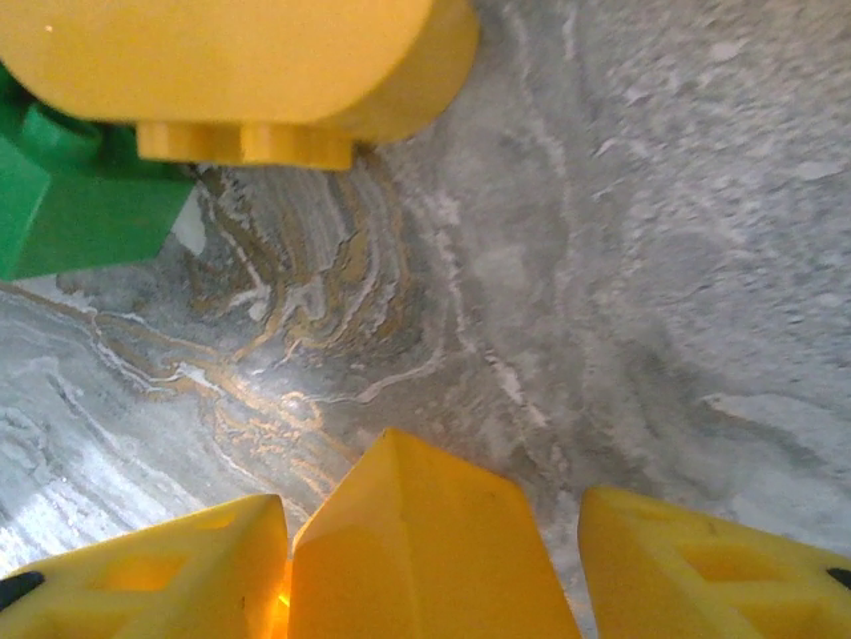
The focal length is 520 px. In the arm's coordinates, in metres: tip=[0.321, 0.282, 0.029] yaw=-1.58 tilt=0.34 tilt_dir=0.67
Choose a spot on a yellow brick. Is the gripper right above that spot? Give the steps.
Yellow brick: at (411, 566)
Where the gripper would land: (433, 516)
Gap right in the image ≈ 0.003 m
Gap up in the image ≈ 0.009 m, after correcting for the viewing angle (in raw pixels, the point is below the landing spot)
Image right, in the arm's axes = (cos(yaw), sin(yaw)) = (cos(-1.58), sin(-1.58)) = (-0.009, -1.000)
Image up, in the arm's axes = (-sin(yaw), cos(yaw)) = (1.000, -0.009)
Move = gap right × image right + gap up × image up = 0.003 × (-0.009, -1.000) + 0.009 × (1.000, -0.009) = (0.009, -0.003) m
Goal = tip + move = (0.321, 0.282) + (0.009, -0.003) = (0.330, 0.279) m
Length of the move = √(0.009² + (-0.003)²) = 0.009 m
Lined up (within 0.02 m)? 0.009 < 0.02, so yes
